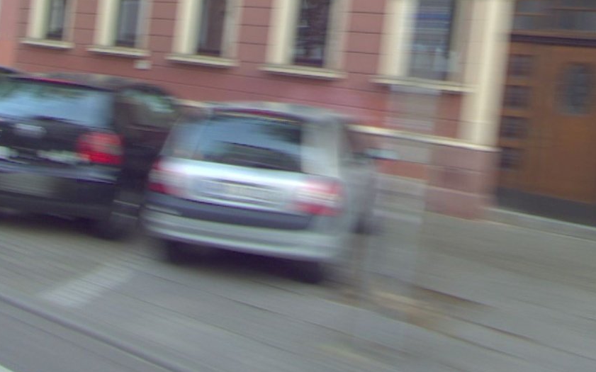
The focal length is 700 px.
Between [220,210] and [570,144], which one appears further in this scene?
[570,144]

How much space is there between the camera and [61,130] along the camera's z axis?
20.5ft

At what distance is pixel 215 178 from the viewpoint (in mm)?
5612

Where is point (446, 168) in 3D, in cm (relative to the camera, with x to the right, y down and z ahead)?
(217, -25, 1022)

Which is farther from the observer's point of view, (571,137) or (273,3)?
(273,3)

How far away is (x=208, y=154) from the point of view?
5.65 metres

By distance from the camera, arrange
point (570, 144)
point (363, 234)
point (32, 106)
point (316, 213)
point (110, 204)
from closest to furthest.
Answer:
point (316, 213), point (110, 204), point (32, 106), point (363, 234), point (570, 144)

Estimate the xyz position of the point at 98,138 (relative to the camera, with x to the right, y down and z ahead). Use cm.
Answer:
(-177, -41, 625)

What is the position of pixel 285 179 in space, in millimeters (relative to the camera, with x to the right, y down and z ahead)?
(-97, -52, 5525)

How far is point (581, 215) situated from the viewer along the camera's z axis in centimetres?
959

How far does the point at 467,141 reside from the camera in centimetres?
1012

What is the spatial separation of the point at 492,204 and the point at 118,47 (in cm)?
809

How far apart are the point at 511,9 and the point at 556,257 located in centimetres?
391

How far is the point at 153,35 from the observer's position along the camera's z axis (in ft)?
43.6

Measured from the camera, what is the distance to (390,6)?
10661 millimetres

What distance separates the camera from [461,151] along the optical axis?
10109mm

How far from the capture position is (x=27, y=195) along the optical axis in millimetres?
6215

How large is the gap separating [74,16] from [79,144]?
9.18 m

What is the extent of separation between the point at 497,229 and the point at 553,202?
92cm

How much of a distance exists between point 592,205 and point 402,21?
3780 mm

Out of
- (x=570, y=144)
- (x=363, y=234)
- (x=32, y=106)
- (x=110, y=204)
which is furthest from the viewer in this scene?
(x=570, y=144)

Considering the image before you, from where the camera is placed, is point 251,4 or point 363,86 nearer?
point 363,86

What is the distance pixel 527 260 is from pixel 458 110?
115 inches
